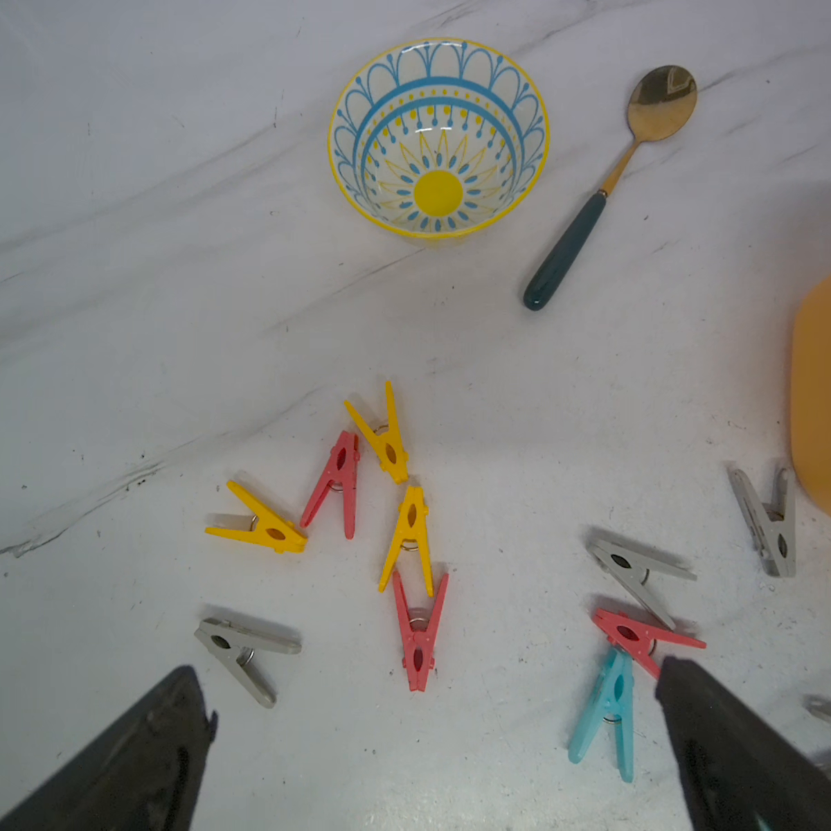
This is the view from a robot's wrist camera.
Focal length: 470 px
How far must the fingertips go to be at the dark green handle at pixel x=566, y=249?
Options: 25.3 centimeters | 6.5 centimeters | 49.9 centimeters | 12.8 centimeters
25.3 centimeters
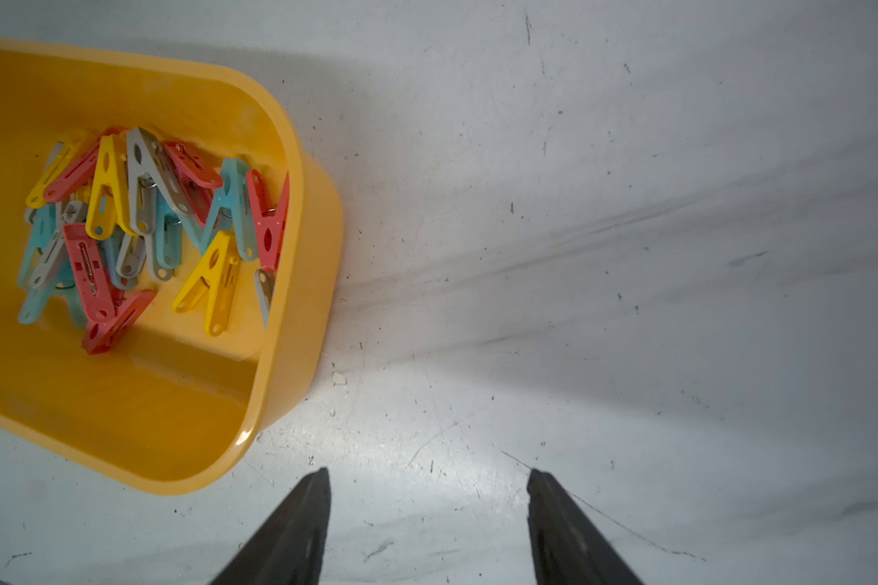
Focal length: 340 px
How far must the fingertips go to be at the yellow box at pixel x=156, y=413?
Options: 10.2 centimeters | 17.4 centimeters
17.4 centimeters
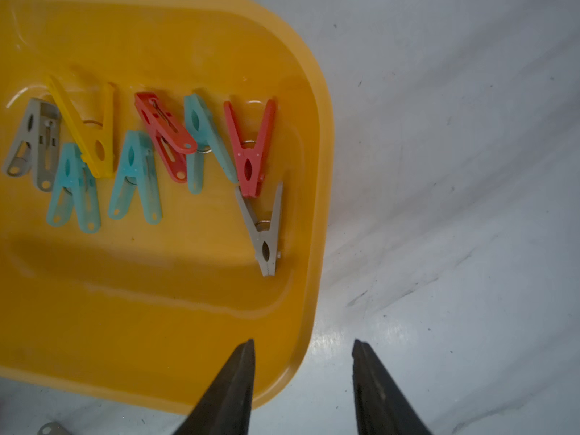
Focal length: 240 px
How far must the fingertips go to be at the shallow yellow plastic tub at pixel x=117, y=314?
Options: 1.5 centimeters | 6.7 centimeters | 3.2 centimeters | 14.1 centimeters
14.1 centimeters
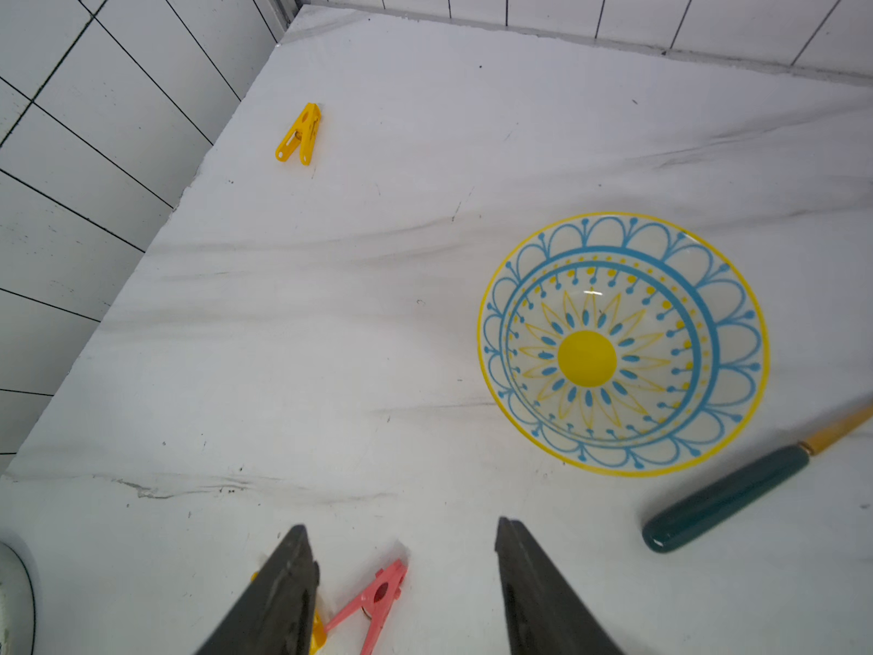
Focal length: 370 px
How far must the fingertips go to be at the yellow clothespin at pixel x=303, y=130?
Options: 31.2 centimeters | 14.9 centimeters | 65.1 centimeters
31.2 centimeters
